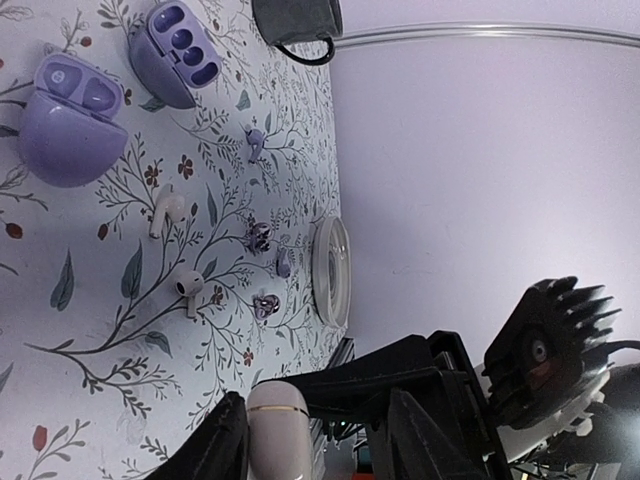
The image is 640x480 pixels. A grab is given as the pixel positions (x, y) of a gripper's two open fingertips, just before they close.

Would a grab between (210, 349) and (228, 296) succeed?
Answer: No

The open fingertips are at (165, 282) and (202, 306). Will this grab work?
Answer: No

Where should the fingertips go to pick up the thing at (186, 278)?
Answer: [[180, 235], [195, 351]]

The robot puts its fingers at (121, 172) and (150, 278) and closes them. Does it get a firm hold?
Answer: No

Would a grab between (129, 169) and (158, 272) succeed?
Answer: No

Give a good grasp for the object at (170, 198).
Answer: [[128, 194], [194, 226]]

